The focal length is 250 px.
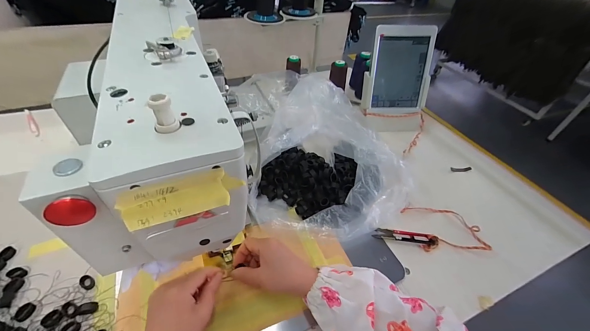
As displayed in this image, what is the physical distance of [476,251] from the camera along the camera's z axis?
42.4cm

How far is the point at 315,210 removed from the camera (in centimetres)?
45.0

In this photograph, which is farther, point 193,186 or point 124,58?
point 124,58

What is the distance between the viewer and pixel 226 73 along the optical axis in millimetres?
1058

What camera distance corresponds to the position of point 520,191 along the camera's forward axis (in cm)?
56.0

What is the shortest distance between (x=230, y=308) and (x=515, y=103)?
8.986 ft

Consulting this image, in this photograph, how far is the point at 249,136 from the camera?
1.724 feet

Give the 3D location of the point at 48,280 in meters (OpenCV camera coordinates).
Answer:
(-0.349, 0.163, 0.357)

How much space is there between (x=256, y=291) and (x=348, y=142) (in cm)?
31.0

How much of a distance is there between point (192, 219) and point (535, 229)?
658 millimetres

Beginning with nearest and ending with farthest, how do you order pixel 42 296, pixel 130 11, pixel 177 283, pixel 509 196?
1. pixel 177 283
2. pixel 42 296
3. pixel 130 11
4. pixel 509 196

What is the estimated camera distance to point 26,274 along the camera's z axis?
1.196 ft

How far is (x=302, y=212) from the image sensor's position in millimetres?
458

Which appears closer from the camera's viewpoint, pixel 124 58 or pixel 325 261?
pixel 124 58

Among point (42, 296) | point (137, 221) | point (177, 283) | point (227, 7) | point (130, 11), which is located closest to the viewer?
point (137, 221)

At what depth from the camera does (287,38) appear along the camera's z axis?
0.99 meters

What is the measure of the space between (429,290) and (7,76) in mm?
1209

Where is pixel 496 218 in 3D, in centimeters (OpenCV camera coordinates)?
(46.7, 12.3, 58.5)

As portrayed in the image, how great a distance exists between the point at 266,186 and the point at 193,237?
237 millimetres

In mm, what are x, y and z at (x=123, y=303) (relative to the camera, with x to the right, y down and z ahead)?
(-235, 189, 345)

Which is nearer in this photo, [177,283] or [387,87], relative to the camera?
[177,283]

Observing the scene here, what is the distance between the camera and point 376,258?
1.360ft

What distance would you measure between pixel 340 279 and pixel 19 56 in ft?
3.54
